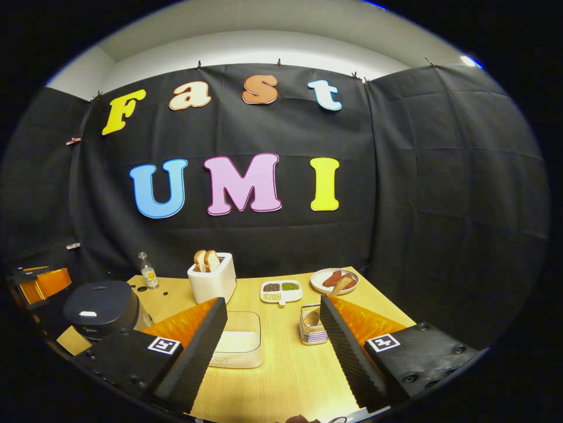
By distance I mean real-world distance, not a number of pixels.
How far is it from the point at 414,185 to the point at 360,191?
338mm

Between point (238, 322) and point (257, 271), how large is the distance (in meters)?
0.511

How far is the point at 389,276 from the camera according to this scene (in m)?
0.951

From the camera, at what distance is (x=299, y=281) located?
77.0 cm

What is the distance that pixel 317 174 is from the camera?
97.7 cm

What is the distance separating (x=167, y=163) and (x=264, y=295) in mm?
844

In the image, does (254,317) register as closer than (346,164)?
Yes

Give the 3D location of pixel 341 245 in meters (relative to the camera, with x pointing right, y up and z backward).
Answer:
(0.354, -0.225, -1.042)

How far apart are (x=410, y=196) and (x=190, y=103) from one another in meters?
1.366

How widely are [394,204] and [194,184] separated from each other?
1.100m

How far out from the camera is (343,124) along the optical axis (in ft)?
3.277

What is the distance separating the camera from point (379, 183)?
3.404ft

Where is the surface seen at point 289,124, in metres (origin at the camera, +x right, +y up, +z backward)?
(0.049, 0.542, -0.927)

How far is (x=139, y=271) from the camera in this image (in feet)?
2.620

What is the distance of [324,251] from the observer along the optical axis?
3.351ft

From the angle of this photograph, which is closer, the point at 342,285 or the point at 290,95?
the point at 342,285

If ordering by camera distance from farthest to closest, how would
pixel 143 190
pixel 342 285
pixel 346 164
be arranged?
pixel 346 164 → pixel 143 190 → pixel 342 285

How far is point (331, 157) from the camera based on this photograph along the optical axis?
989 millimetres

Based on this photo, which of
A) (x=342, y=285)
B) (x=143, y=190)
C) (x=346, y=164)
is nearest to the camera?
(x=342, y=285)

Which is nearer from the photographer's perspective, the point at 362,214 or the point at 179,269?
the point at 179,269

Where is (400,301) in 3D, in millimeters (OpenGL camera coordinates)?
(739, -606, -841)

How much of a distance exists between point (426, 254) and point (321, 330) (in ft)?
2.585

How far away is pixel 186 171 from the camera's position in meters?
0.833
